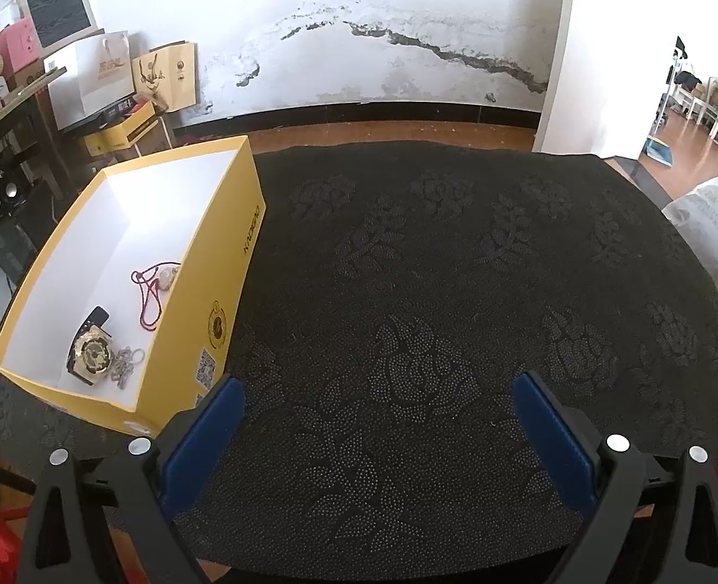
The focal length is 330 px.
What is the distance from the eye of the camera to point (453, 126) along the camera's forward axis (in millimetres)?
1488

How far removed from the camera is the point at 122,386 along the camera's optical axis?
0.866 ft

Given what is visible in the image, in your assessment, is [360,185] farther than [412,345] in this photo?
Yes

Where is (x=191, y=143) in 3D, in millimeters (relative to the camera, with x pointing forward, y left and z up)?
(1349, 823, 708)

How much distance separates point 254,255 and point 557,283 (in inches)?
13.60

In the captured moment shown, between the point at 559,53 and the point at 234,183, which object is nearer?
the point at 234,183

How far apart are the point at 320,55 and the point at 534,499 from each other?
1686mm

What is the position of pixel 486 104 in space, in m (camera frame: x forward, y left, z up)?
(1.436, -0.654, 0.970)

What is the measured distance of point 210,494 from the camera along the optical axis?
0.696ft

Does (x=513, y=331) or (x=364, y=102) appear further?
(x=364, y=102)

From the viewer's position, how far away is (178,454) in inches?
2.69

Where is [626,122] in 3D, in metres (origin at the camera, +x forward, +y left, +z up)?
(1.140, -1.389, 0.876)

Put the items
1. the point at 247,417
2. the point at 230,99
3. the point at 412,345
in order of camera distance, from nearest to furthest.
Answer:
the point at 247,417
the point at 412,345
the point at 230,99

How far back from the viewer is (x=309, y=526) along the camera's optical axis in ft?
0.654

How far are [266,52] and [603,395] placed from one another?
5.609ft

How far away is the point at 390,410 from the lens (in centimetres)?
25.5

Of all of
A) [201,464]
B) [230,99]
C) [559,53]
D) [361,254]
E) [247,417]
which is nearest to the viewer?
[201,464]

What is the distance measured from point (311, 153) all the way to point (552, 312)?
16.69 inches

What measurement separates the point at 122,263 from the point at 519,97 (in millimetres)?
1831

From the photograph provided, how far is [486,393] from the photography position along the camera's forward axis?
0.257 metres

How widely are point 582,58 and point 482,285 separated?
1.203 metres

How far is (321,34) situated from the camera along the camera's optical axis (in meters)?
1.178

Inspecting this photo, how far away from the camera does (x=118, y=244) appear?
393 millimetres
